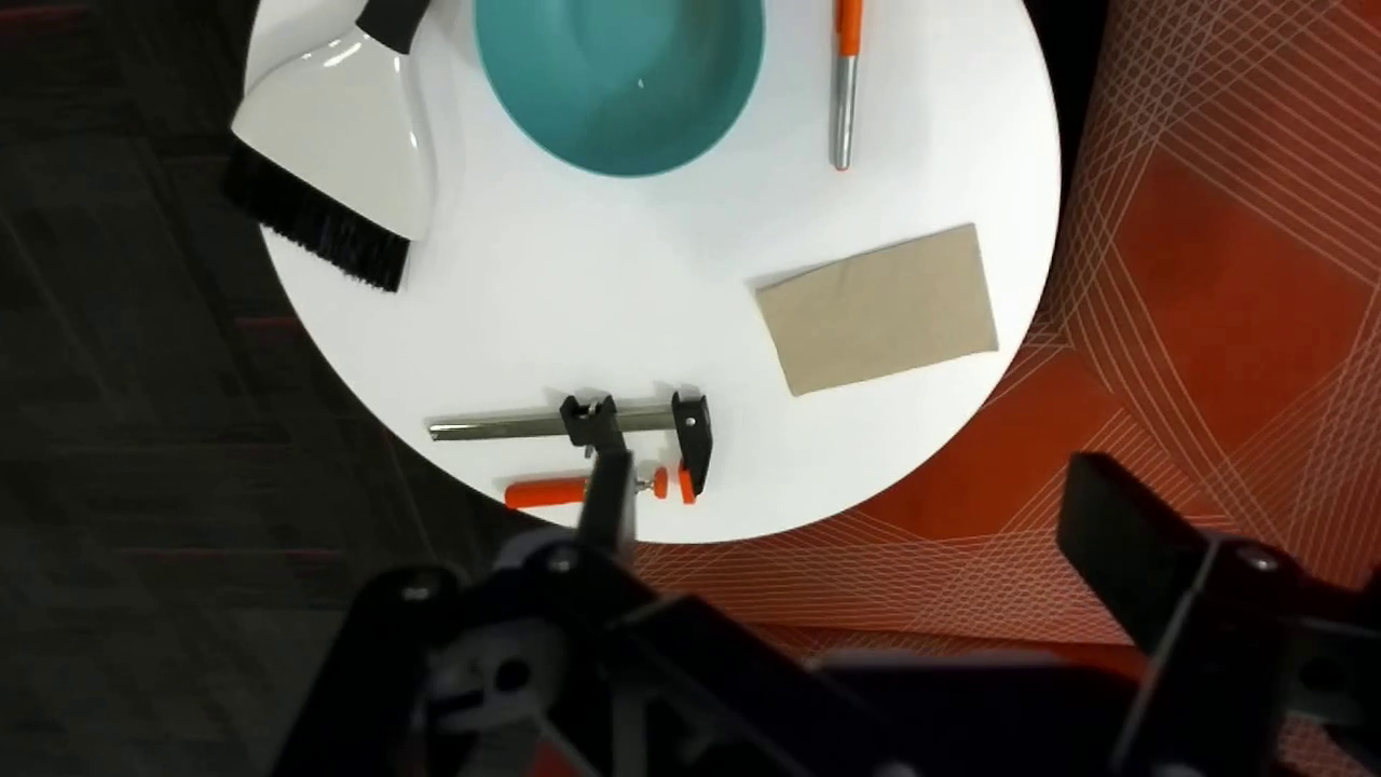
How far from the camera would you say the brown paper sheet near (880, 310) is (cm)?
61.3 cm.
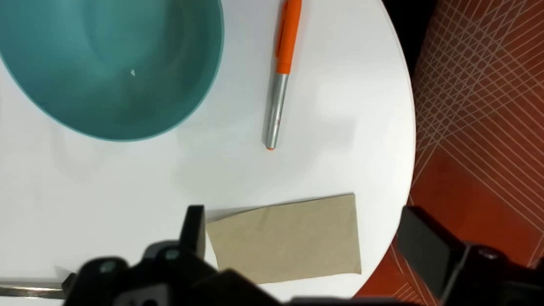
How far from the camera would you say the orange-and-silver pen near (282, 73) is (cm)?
32.7 cm.
